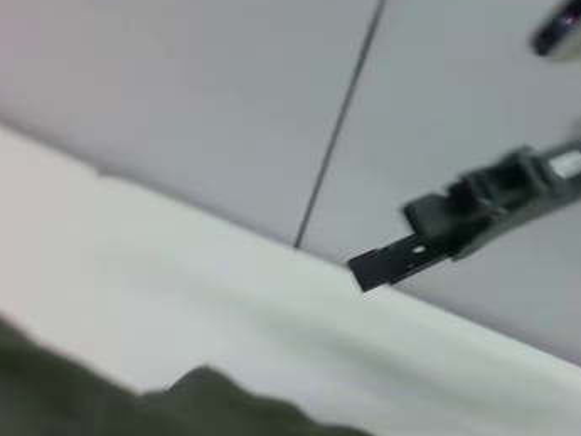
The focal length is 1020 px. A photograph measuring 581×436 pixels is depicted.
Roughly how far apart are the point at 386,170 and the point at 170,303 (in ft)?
0.822

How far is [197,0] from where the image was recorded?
86.4 centimetres

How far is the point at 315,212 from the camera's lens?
2.820 feet

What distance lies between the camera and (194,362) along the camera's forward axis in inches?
23.28

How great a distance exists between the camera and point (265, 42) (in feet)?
2.797

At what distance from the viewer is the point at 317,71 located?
2.766 ft

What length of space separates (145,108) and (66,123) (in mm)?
77

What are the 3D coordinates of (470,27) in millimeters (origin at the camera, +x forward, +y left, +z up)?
(803, -141, 148)

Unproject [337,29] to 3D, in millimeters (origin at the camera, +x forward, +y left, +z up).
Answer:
(834, -38, 152)

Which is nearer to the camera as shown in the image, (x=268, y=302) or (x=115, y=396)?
(x=115, y=396)

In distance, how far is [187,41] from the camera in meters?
0.872

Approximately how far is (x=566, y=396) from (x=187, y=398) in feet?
1.059

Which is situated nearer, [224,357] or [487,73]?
[224,357]

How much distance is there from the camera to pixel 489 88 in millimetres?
805

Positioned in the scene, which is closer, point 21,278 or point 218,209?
point 21,278

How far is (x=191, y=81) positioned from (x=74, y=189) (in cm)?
13.7

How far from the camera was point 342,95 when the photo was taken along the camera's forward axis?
840mm
